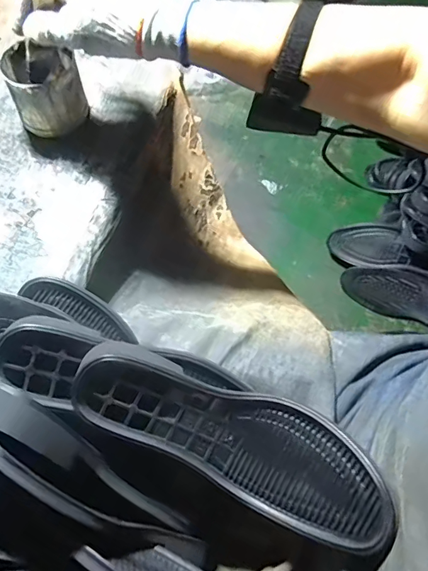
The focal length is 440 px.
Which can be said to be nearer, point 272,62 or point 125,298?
point 272,62

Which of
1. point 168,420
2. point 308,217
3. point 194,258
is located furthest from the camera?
point 308,217

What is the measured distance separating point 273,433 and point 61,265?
0.28 m

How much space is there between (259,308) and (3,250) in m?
0.31

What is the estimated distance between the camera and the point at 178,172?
639 millimetres

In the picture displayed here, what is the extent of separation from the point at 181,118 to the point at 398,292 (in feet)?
2.17

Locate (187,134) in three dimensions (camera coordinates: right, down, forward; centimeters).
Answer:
(-4.0, -22.1, 62.1)

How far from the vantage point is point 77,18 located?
0.37 metres

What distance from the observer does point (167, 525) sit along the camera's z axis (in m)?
0.41

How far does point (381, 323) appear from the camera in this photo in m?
1.03

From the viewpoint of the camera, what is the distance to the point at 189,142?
627 millimetres

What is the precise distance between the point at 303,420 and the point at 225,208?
0.41 m

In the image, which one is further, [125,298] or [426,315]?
[426,315]

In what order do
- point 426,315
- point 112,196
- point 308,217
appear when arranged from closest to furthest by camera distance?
point 112,196 → point 426,315 → point 308,217

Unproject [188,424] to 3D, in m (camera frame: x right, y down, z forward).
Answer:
(-0.024, 0.121, 0.394)

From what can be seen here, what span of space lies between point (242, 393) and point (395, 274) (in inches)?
28.78

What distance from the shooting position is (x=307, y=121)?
1.370 feet

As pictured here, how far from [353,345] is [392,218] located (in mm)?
656

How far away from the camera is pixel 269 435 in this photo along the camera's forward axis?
0.39 m

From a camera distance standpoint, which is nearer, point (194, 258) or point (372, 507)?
point (372, 507)

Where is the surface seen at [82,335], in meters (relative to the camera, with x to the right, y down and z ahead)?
(-0.119, 0.045, 0.388)

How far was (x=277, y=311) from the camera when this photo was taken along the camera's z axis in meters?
0.55

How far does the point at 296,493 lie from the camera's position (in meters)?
0.38
